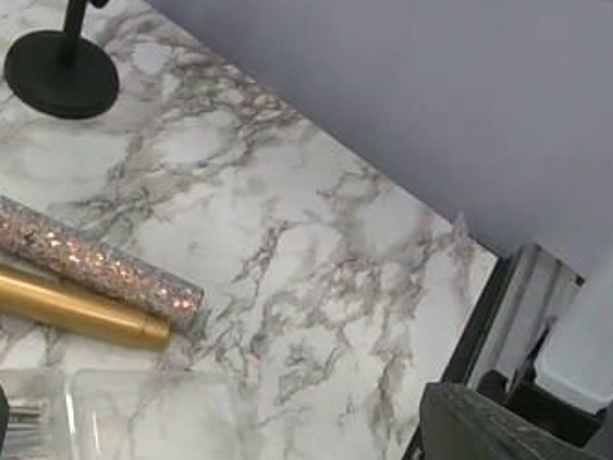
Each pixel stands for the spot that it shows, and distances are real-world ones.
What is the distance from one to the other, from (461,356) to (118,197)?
0.360 meters

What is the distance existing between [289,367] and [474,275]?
0.269 m

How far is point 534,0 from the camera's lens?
0.715 m

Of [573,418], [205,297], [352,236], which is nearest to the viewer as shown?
[573,418]

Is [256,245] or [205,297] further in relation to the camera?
[256,245]

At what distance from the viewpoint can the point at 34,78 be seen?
2.240 feet

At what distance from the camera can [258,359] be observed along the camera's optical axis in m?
0.606

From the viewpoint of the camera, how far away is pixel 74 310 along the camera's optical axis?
20.83 inches

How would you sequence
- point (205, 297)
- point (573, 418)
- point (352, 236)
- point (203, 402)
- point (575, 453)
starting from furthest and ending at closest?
1. point (352, 236)
2. point (205, 297)
3. point (203, 402)
4. point (573, 418)
5. point (575, 453)

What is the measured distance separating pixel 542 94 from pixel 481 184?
0.404 feet

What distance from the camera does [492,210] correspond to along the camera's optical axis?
85.1 centimetres

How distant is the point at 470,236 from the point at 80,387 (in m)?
0.480

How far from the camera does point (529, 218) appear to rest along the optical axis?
2.746ft

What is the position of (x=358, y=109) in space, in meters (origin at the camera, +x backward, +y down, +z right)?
(-0.851, -0.135, 0.057)

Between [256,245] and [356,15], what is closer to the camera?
[256,245]

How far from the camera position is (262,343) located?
2.027 feet

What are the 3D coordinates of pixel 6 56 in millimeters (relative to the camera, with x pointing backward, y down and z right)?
(-700, -169, -292)

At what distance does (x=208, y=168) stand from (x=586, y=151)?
385 millimetres

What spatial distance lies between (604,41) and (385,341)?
0.343 metres

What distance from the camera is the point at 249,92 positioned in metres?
0.819

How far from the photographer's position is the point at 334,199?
0.770 metres

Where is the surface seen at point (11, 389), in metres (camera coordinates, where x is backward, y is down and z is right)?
(-0.497, 0.114, -0.213)
